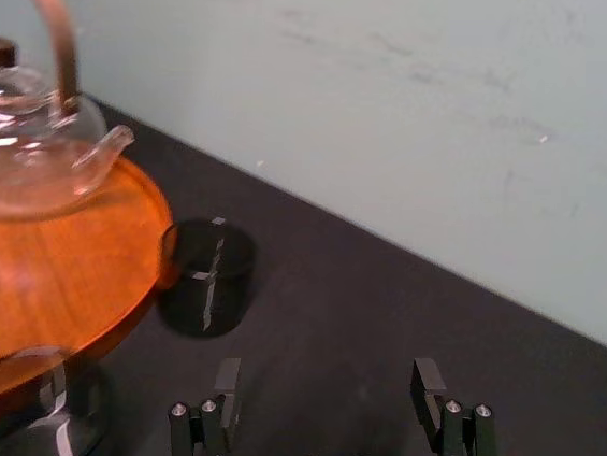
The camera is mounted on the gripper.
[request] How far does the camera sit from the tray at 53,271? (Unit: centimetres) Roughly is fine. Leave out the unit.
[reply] 31
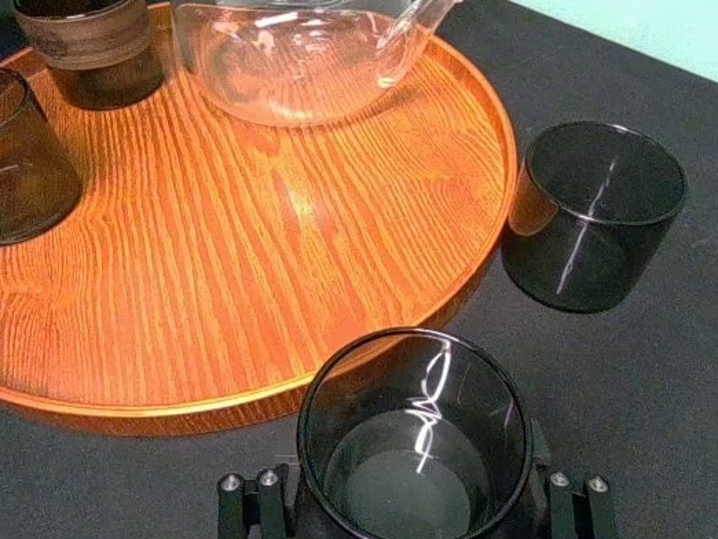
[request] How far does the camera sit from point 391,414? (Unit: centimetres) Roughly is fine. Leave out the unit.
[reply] 19
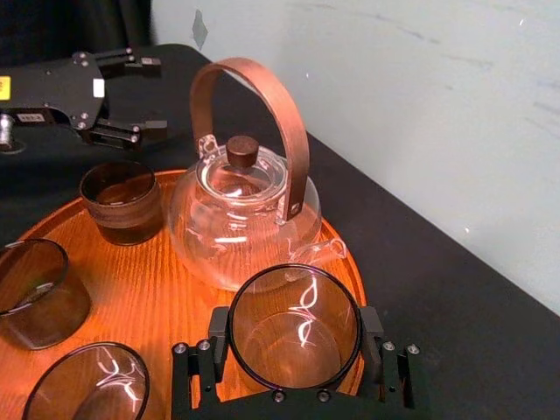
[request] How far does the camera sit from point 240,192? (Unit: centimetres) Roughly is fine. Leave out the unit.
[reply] 28
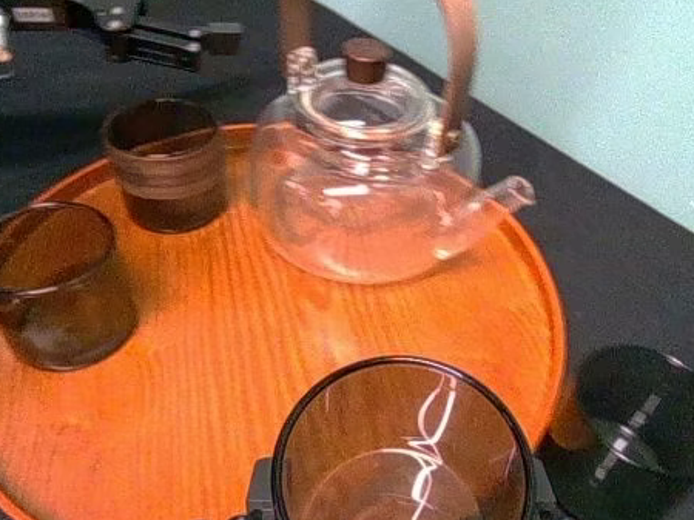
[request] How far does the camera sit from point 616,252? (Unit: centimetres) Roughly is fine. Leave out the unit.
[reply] 40
